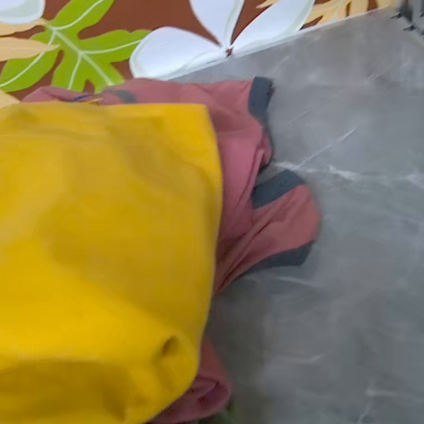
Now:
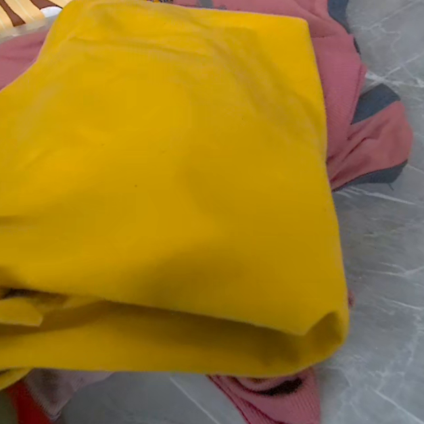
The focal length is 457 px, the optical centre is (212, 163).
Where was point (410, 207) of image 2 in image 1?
[318, 289]
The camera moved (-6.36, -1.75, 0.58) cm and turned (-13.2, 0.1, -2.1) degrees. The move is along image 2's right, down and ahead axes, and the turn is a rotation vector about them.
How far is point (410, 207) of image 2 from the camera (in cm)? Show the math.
Same point in image 1: (318, 289)
Lens distortion: small, but non-square pixels can throw off triangulation
Depth by eye: about 30.2 cm
